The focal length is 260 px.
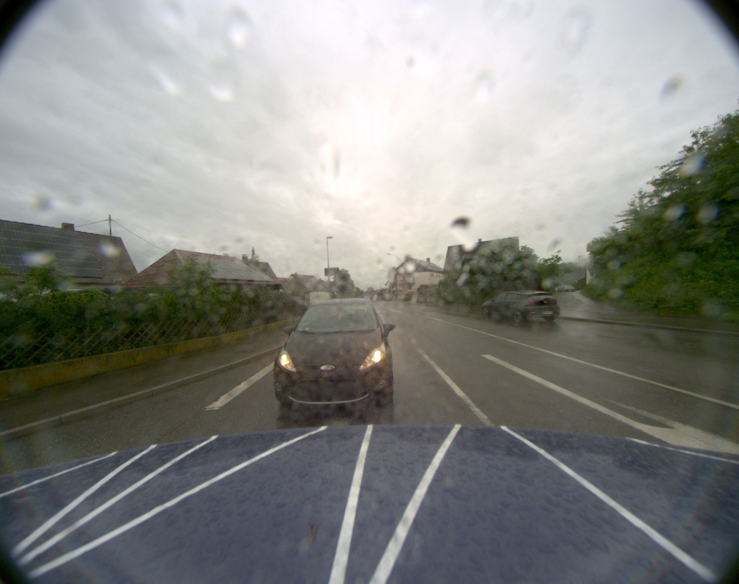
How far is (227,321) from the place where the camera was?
8.91 meters

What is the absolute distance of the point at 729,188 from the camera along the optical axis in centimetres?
975

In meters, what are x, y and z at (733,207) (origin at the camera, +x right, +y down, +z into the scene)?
(14.20, -3.42, 10.17)

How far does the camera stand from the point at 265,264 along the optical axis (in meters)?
54.4

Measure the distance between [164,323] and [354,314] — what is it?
218 inches

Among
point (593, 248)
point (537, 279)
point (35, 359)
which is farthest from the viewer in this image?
point (593, 248)

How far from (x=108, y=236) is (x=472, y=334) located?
33448 mm

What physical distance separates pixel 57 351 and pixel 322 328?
16.3 feet

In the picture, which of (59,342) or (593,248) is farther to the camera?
(593,248)

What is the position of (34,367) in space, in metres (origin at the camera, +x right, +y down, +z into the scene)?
(-6.01, 1.29, 4.64)

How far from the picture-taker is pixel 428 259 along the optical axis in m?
76.3

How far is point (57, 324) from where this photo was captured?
499 centimetres

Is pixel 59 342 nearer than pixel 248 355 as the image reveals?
Yes

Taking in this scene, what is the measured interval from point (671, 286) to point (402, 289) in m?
58.8

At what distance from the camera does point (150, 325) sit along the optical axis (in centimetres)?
640

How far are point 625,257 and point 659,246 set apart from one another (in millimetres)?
5518

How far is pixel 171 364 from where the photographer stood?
21.7 ft

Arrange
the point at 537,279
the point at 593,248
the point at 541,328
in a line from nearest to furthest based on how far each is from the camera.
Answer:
the point at 541,328, the point at 537,279, the point at 593,248

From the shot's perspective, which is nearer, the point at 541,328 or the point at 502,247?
the point at 541,328

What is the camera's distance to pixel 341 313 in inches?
187

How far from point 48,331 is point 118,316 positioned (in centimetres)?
109

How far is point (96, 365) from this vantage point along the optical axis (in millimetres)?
5369

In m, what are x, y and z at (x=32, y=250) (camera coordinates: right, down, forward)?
(-25.46, -3.31, 19.49)
